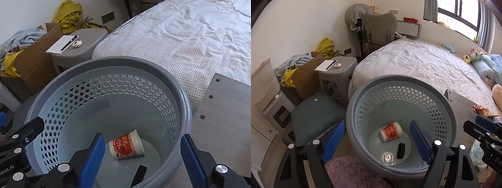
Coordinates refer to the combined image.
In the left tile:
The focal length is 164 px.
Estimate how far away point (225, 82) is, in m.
0.260
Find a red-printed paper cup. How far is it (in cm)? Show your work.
Pixel: (127, 146)
Edges: (121, 135), (130, 158)
Size in the image = sqrt((130 - 121)**2 + (158 - 135)**2) = 25 px
Actual size ~ 6.3 cm
Depth = focal length * actual size / size in the image = 164 * 6.3 / 25 = 41.3 cm
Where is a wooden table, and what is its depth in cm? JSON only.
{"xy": [230, 109], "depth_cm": 22.4}
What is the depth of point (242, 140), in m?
0.188
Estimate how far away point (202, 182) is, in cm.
7.1
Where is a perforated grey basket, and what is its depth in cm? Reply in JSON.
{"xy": [171, 88], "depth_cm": 24.8}
